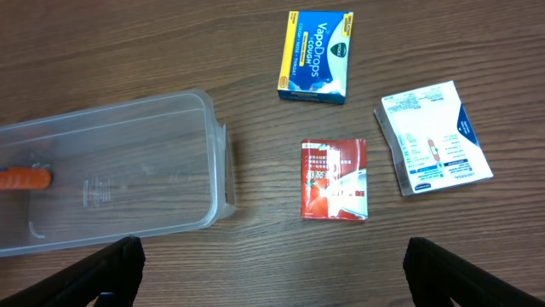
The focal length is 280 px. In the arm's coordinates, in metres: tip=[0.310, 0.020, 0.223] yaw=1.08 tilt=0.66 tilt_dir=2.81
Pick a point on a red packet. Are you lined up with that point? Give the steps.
Red packet: pixel (334, 179)
Going straight down, the gripper lands at: (295, 226)
Error right in the image ~ 0.043 m
Error up in the image ~ 0.050 m
Image right, in the arm's axes = (cos(yaw), sin(yaw)) = (cos(1.08), sin(1.08)) = (0.471, 0.882)
Image up, in the arm's axes = (-sin(yaw), cos(yaw)) = (-0.882, 0.471)
Move = error right * image right + error up * image up = 0.043 * (0.471, 0.882) + 0.050 * (-0.882, 0.471) = (-0.024, 0.061) m
Target = tip + move = (0.310, 0.020) + (-0.024, 0.061) = (0.286, 0.081) m
Distance to move = sqrt((-0.024)**2 + 0.061**2) = 0.066 m
Lined up (within 0.02 m)? 0.066 >= 0.02, so no
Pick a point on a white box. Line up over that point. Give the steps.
White box: pixel (433, 137)
Going straight down, the gripper lands at: (295, 226)
Error right in the image ~ 0.145 m
Error up in the image ~ 0.091 m
Image right, in the arm's axes = (cos(yaw), sin(yaw)) = (cos(1.08), sin(1.08)) = (0.471, 0.882)
Image up, in the arm's axes = (-sin(yaw), cos(yaw)) = (-0.882, 0.471)
Move = error right * image right + error up * image up = 0.145 * (0.471, 0.882) + 0.091 * (-0.882, 0.471) = (-0.012, 0.171) m
Target = tip + move = (0.310, 0.020) + (-0.012, 0.171) = (0.298, 0.191) m
Distance to move = sqrt((-0.012)**2 + 0.171**2) = 0.171 m
Already lined up (within 0.02 m)? 0.171 >= 0.02, so no
